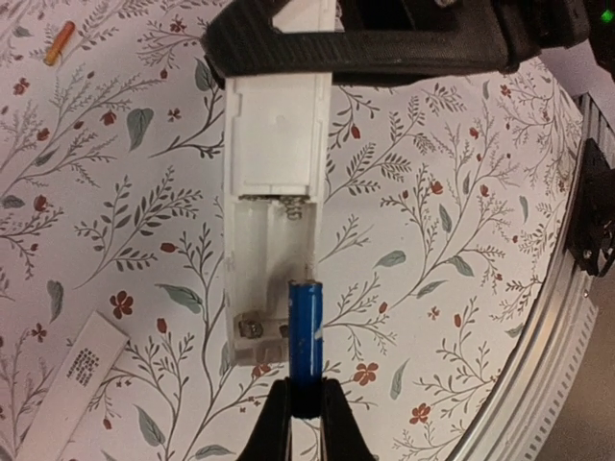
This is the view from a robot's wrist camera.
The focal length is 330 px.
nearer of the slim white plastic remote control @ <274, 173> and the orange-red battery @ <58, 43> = The slim white plastic remote control
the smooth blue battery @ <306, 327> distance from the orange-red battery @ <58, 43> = 28.5cm
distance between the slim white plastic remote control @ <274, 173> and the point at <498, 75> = 35.5cm
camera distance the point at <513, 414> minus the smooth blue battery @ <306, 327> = 14.2cm
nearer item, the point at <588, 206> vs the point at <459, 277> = The point at <459, 277>
